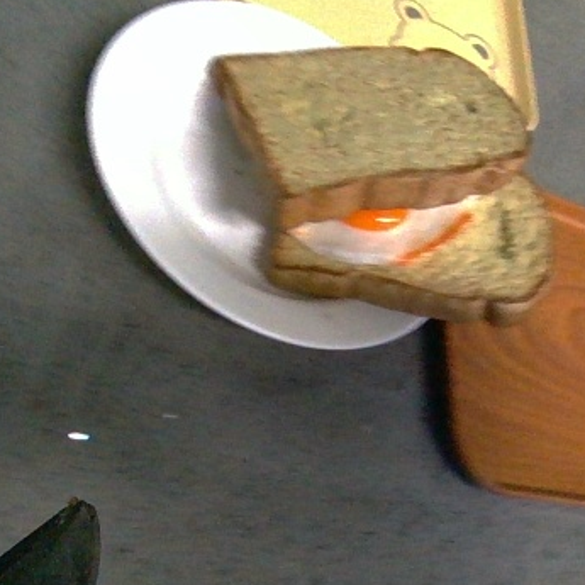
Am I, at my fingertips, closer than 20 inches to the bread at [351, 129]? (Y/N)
Y

